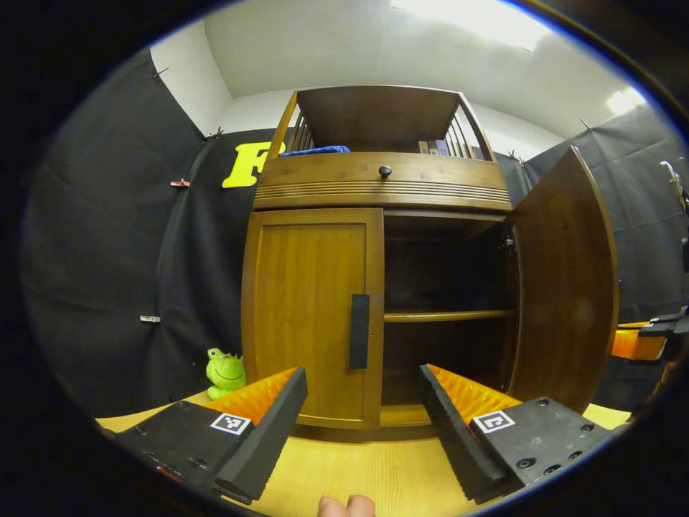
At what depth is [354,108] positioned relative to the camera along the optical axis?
2.199ft

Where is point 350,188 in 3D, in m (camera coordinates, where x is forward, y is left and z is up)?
(0.442, -0.011, 0.160)

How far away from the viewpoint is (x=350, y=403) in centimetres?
36.6

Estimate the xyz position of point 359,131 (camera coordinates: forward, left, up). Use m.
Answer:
(0.808, -0.054, 0.589)

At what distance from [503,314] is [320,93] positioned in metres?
0.90

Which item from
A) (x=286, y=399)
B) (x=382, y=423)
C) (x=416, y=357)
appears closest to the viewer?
(x=286, y=399)

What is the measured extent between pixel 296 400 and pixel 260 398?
0.03 m

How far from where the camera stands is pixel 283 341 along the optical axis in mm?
396

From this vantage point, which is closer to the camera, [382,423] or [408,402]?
[382,423]

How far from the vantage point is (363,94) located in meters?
0.59

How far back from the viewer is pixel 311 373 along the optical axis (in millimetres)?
381

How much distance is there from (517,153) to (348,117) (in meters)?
1.22

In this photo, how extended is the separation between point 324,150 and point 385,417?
0.74 metres

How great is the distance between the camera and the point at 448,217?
41.5 cm

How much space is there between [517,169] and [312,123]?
1.22 m

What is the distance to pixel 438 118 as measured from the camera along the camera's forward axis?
0.66 m

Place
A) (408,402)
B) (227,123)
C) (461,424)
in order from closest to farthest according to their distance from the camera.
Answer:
(461,424), (408,402), (227,123)

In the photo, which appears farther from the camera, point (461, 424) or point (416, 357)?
point (416, 357)

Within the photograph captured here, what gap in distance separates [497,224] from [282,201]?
478 millimetres

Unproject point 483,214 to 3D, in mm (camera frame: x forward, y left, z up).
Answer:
(405, -286, 105)

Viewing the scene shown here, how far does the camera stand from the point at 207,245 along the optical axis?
36.31 inches

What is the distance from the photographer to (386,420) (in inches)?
15.24

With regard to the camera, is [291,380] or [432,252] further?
[432,252]
